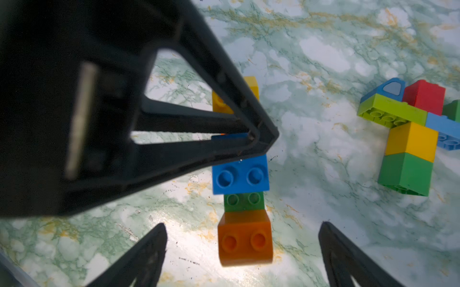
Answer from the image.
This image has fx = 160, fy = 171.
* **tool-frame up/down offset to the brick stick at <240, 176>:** up 3.3 centimeters
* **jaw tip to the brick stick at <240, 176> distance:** 3.4 centimeters
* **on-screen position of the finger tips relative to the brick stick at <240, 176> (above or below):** below
